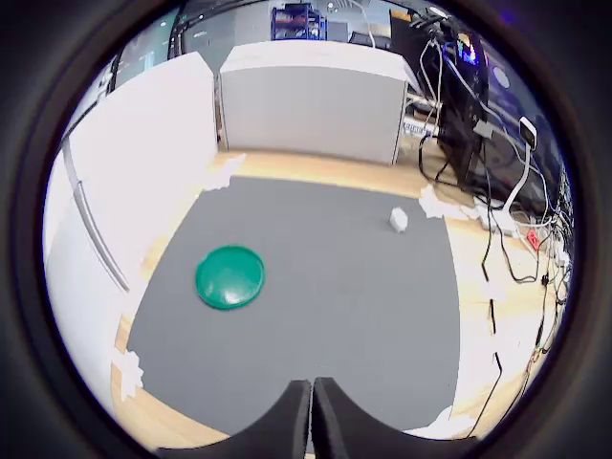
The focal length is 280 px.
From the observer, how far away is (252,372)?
0.738ft

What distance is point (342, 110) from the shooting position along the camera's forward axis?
16.19 inches

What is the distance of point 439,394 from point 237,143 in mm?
553

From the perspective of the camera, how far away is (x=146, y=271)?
0.301 metres

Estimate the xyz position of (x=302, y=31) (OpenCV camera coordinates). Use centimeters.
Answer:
(-10.5, -347.1, 298.7)

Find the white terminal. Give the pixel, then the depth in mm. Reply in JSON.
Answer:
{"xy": [399, 220], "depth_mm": 349}

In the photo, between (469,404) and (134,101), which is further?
(134,101)

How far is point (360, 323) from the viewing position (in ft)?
0.866

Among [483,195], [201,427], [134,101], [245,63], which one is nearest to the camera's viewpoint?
[201,427]

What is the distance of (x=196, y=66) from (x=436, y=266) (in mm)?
490

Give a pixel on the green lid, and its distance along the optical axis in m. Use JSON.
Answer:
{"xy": [229, 277], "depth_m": 0.298}

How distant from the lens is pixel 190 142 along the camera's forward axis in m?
0.389

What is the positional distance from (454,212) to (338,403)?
0.413m

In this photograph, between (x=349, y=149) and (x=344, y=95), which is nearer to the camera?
(x=344, y=95)

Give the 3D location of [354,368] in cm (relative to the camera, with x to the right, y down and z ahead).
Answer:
(4.4, 12.7, 22.9)

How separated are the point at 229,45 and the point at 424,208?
13.808 ft

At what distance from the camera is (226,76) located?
379 millimetres

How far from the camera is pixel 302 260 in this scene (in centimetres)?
32.1

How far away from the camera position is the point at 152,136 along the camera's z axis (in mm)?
277
